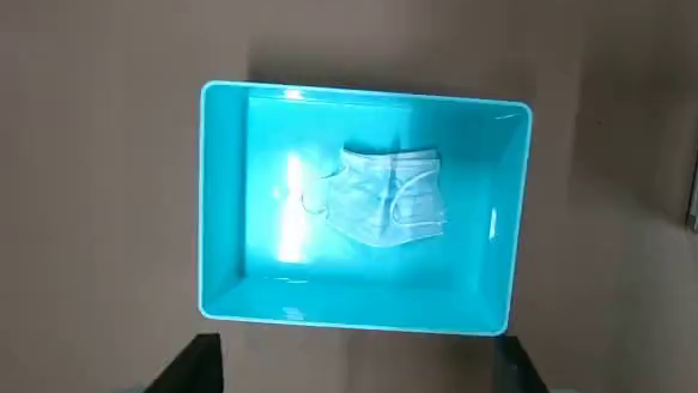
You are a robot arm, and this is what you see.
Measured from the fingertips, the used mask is 40.0 cm away.
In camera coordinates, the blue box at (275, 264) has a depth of 57.3 cm.
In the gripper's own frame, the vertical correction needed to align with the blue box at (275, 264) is 9.0 cm down.
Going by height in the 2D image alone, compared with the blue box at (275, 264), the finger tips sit lower.
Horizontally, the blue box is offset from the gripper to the left.
